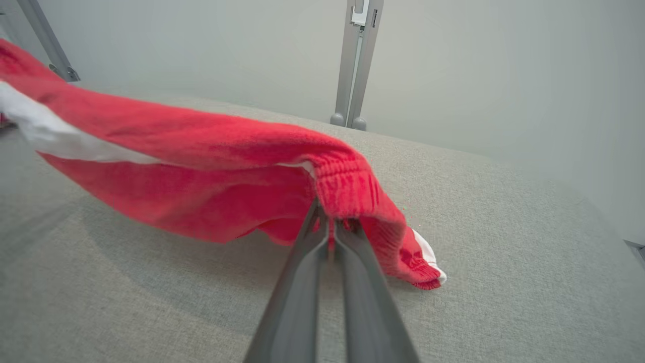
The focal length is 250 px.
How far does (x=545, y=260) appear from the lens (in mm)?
266

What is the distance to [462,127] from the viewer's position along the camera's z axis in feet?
2.163

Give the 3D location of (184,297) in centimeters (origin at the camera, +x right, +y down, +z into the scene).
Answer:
(-11.6, 9.8, 20.4)

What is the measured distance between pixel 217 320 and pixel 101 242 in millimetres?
144

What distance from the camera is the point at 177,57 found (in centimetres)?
72.3

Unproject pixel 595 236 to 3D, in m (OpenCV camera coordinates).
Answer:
(0.354, 0.073, 0.303)

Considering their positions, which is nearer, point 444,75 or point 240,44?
point 444,75

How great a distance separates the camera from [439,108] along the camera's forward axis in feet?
2.112

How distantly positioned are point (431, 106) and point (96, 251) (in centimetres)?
70.3

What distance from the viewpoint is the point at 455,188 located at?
337 millimetres

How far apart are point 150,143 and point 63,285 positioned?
0.629 feet

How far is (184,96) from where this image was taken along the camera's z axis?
49.4cm

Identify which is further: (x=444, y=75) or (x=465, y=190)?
(x=444, y=75)

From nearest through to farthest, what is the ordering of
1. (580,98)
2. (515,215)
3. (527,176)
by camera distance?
(515,215)
(527,176)
(580,98)

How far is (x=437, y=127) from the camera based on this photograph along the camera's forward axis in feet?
2.227

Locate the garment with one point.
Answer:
[201, 161]

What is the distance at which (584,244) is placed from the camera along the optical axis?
0.290 m

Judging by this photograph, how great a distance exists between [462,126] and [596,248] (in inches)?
17.19
